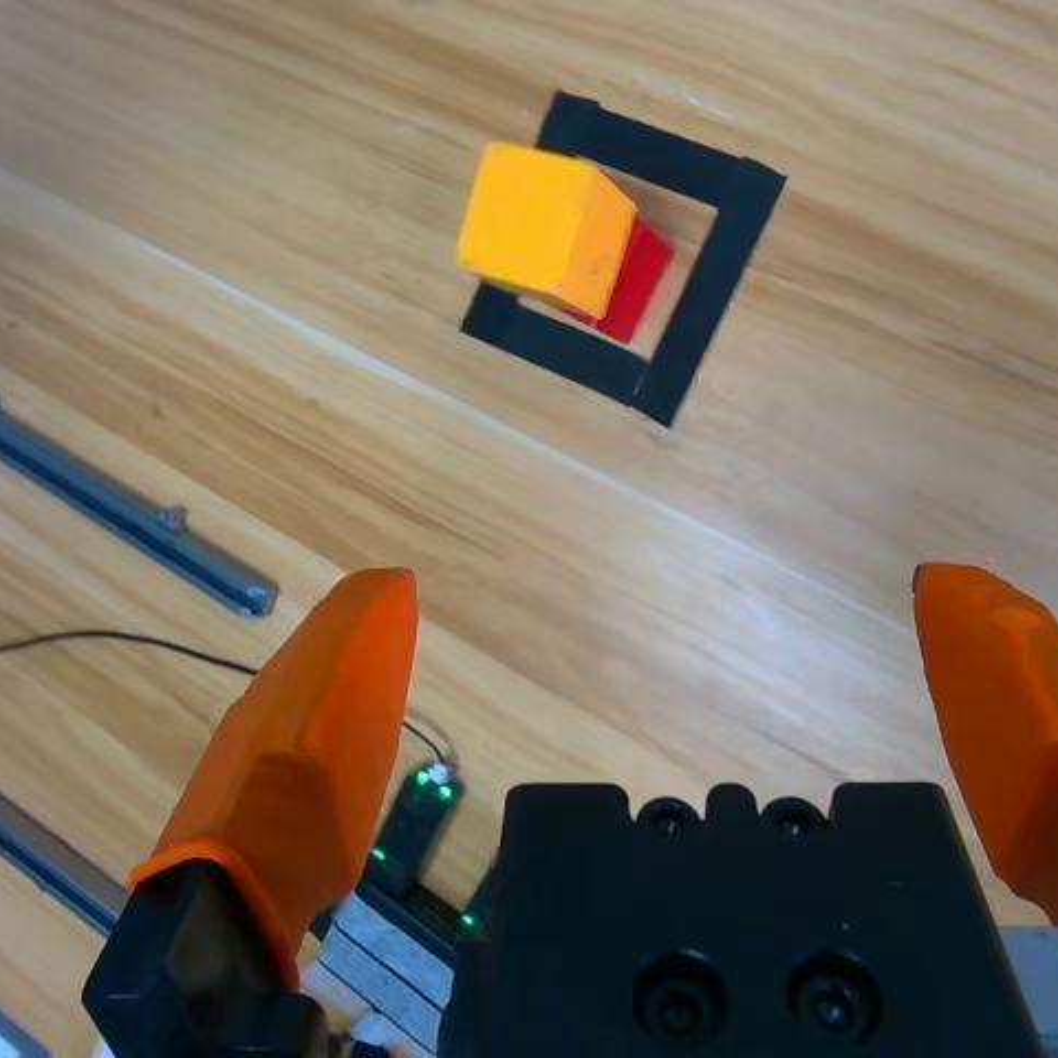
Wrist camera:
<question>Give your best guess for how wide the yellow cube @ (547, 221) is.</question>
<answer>A gripper closing on the yellow cube @ (547, 221) needs an opening of about 5.3 centimeters.</answer>
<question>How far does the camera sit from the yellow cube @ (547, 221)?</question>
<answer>The range from the camera to the yellow cube @ (547, 221) is 26.4 centimeters.</answer>
